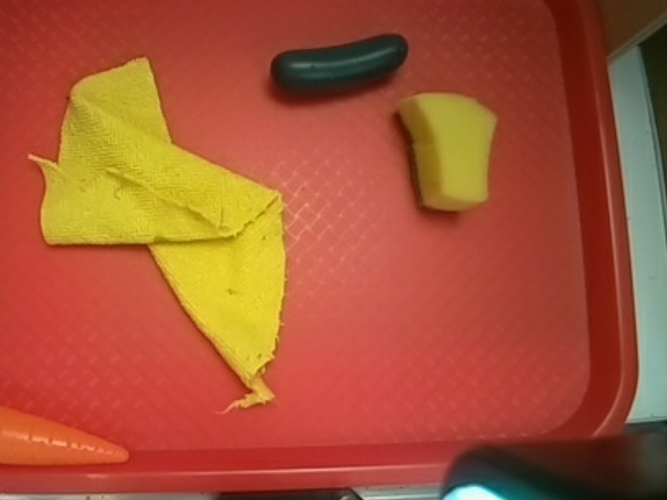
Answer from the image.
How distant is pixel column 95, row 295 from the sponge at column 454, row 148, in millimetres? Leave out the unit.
193
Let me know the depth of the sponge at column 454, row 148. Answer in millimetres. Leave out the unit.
278
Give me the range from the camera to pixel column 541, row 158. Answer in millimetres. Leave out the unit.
325
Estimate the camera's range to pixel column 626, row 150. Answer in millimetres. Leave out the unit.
342
